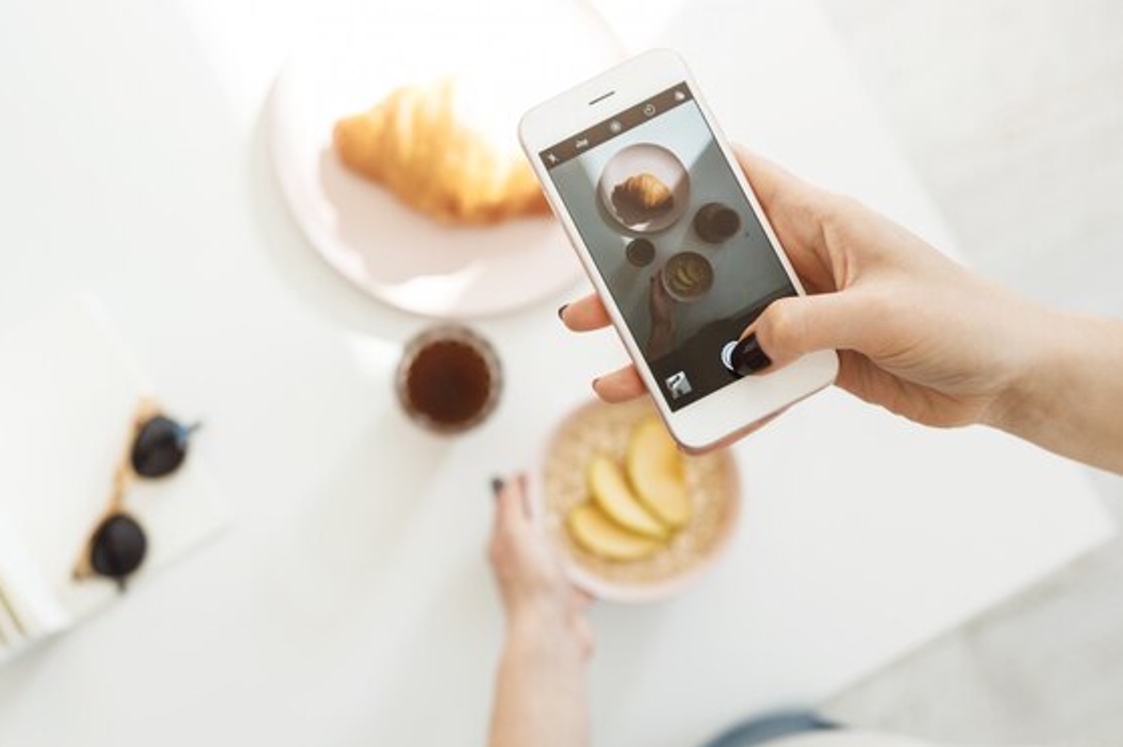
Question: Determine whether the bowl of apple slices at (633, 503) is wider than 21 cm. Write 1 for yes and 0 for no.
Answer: 0

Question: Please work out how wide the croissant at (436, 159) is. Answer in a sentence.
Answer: A grasp on the croissant at (436, 159) requires a jaw opening of about 8.5 cm.

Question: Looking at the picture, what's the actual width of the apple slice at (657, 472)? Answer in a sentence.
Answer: In reality, the apple slice at (657, 472) is 3.7 cm wide.

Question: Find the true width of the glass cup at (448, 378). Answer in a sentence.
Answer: The width across the glass cup at (448, 378) works out to 7.2 cm.

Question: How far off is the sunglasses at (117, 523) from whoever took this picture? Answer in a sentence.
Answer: The estimated depth of the sunglasses at (117, 523) from the camera is 88.3 cm.

